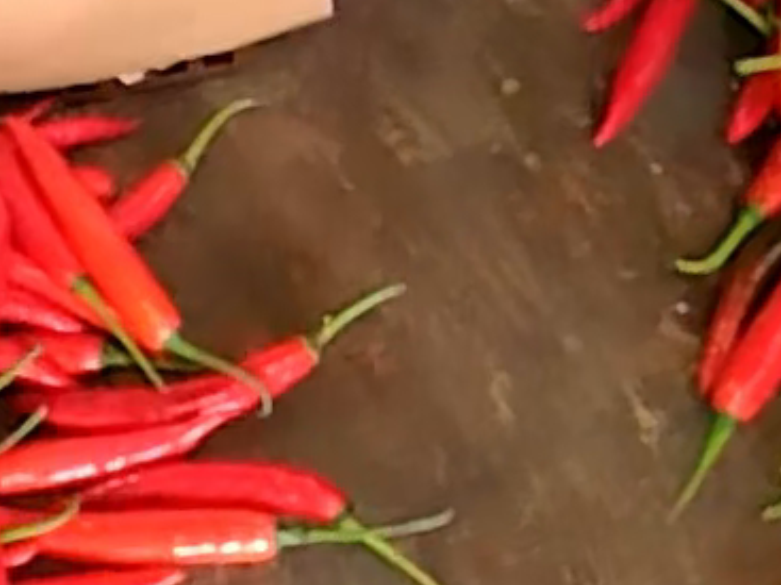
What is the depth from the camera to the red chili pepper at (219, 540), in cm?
51.4
